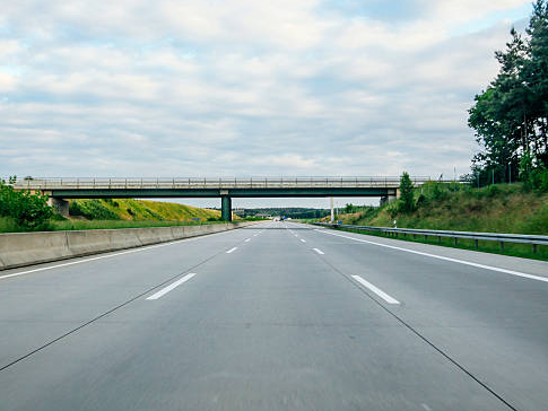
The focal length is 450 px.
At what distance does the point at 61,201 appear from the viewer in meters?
57.6

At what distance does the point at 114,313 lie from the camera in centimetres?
575

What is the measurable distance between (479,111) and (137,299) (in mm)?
55674

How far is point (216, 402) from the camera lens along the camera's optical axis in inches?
119

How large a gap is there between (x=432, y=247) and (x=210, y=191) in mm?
40495

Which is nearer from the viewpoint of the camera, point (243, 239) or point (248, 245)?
point (248, 245)

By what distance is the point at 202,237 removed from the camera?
30005 millimetres

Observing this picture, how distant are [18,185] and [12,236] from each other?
48719 mm

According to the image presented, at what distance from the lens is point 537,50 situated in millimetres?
34324

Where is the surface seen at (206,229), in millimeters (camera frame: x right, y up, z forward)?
(-5787, -2064, 38202)

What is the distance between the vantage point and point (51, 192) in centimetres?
5338

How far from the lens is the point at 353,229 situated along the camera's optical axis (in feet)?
159

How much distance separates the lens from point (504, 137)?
172ft

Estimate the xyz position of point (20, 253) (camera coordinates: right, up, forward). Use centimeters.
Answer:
(-631, -120, 1107)

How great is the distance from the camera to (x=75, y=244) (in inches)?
549

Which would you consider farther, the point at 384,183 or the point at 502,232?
the point at 384,183

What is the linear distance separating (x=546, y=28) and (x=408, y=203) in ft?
60.5

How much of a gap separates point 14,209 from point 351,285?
12.5 m

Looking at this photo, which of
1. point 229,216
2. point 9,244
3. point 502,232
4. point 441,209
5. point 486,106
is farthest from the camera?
point 229,216

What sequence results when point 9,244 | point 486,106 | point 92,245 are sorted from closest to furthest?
point 9,244
point 92,245
point 486,106

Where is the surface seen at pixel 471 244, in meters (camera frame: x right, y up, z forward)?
(9.30, -1.83, 21.43)

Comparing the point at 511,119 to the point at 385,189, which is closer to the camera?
the point at 511,119

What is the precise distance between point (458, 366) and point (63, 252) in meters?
12.1
